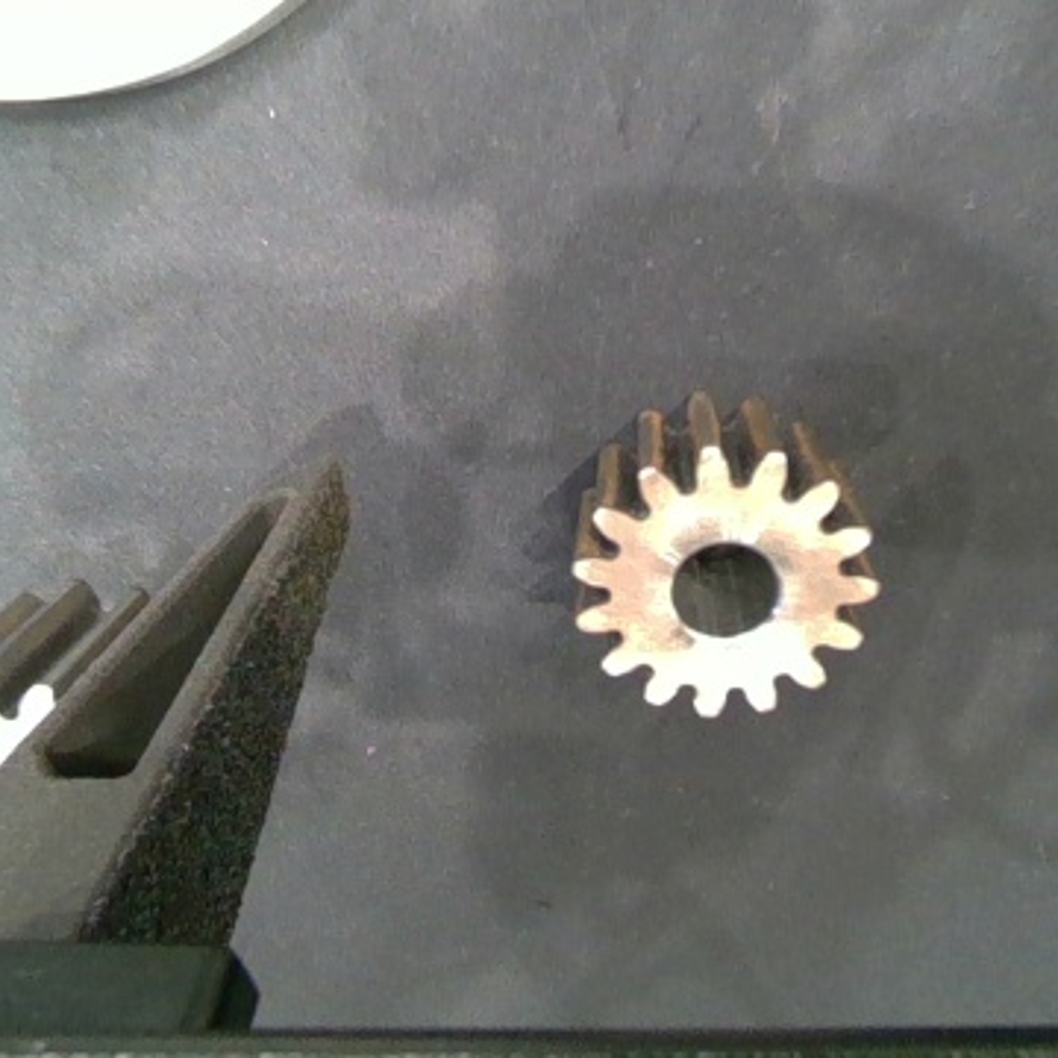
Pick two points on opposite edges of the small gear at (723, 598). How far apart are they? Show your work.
Actual size: about 4.7 cm
Endpoints: (710, 716), (745, 403)
Apparent size = sqrt((745 - 710)^2 + (716 - 403)^2) = 315 px
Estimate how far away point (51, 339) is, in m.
0.14
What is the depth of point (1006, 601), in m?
0.16
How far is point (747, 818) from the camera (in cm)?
18.1
